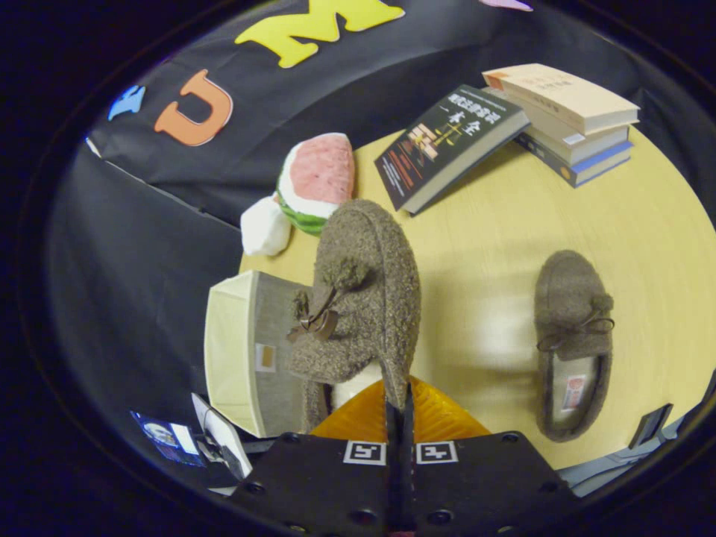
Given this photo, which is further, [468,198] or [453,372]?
[468,198]

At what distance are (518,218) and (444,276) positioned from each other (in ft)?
0.48

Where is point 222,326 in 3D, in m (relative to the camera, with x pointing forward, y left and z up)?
(0.412, 0.279, -0.126)

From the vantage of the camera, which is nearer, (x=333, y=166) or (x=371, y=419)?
(x=371, y=419)

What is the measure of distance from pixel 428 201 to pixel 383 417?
1.149 feet

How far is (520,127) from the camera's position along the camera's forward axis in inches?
8.64

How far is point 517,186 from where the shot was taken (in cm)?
28.9

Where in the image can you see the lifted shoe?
(362,298)

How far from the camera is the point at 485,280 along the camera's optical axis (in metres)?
0.28

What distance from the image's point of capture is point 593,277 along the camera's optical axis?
5.79 inches

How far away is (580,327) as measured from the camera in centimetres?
13.3

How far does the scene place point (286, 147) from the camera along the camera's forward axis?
662 mm

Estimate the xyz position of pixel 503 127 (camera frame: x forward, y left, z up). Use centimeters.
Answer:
(22.5, -18.2, 22.6)

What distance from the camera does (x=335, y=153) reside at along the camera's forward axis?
462mm

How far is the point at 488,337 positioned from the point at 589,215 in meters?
0.25

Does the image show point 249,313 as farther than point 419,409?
Yes

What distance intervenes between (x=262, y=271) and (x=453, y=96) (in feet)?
2.10

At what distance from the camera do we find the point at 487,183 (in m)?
0.33
